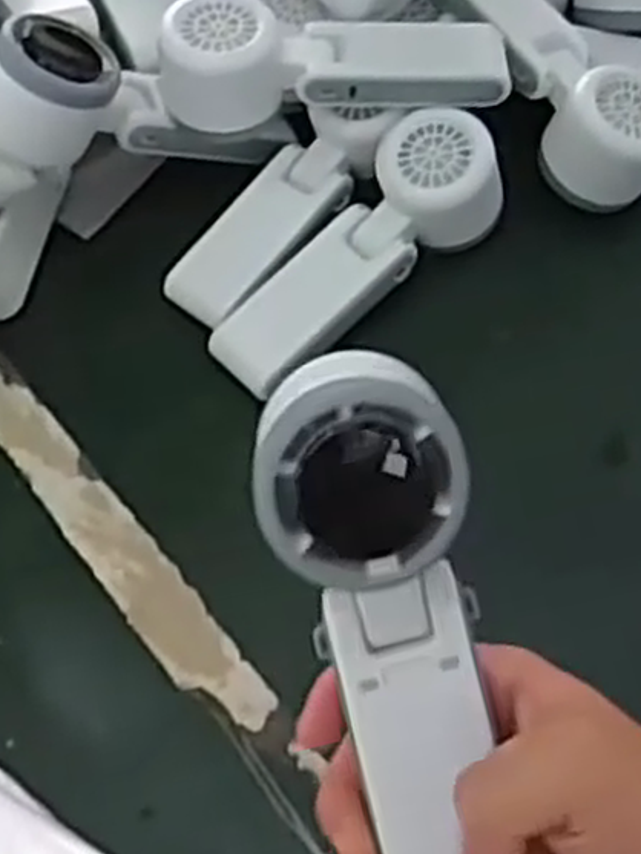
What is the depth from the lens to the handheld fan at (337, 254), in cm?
57.0
